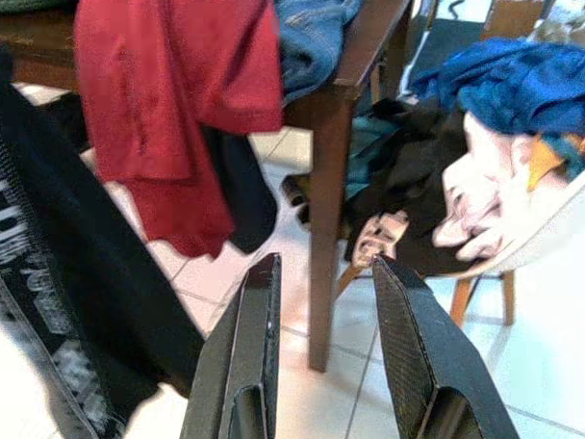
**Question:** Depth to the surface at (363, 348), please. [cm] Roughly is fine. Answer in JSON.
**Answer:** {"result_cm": 90}

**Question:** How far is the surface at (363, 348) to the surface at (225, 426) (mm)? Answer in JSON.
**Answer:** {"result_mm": 889}

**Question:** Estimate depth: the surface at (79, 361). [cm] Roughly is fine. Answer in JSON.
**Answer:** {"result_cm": 31}

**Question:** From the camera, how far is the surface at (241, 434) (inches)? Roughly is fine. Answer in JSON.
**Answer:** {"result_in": 3}

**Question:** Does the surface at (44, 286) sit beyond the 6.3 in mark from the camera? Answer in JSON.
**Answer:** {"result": true}

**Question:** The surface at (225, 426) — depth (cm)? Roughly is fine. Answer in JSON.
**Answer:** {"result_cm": 6}

